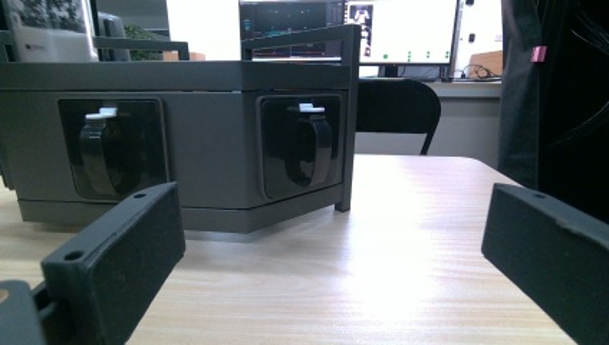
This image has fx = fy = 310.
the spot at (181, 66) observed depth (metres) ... 0.167
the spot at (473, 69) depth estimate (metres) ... 1.870
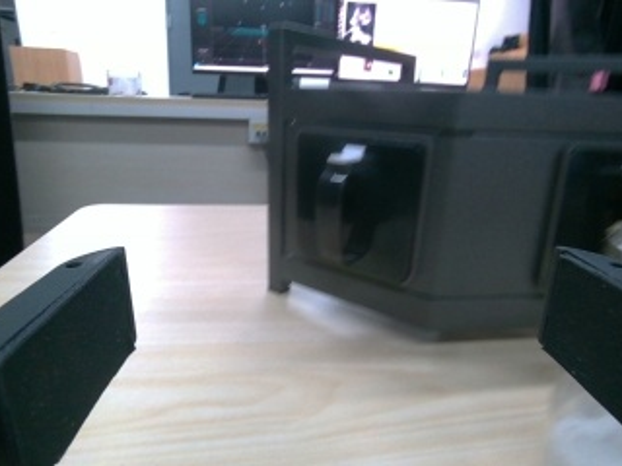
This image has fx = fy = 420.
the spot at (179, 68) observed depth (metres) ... 2.534
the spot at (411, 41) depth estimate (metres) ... 1.866
